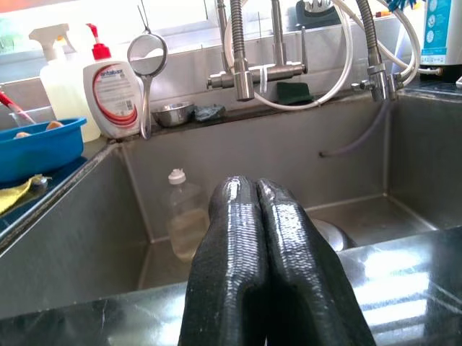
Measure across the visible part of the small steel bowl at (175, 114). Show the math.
Actual size ≈ 7.3 cm
Opposite edges: (155, 118), (193, 111)
Apparent size = √((193 - 155)² + (118 - 111)²) = 39 px
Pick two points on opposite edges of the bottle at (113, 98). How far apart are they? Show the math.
Actual size ≈ 16.3 cm
Opposite edges: (103, 44), (121, 137)
Apparent size = √((121 - 103)² + (137 - 44)²) = 95 px
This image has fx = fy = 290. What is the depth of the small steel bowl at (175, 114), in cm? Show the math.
Distance = focal length · actual size / apparent size = 290 · 7.3 / 39 = 54.3 cm
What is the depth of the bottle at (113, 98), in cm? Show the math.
Distance = focal length · actual size / apparent size = 290 · 16.3 / 95 = 49.8 cm
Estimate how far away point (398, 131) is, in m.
0.53
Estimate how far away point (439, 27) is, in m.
0.49
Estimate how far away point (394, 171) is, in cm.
56.8
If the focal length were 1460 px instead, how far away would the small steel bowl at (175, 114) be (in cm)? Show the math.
Distance = focal length · actual size / apparent size = 1460 · 7.3 / 39 = 273.3 cm
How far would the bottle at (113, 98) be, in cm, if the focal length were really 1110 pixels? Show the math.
Distance = focal length · actual size / apparent size = 1110 · 16.3 / 95 = 190.5 cm
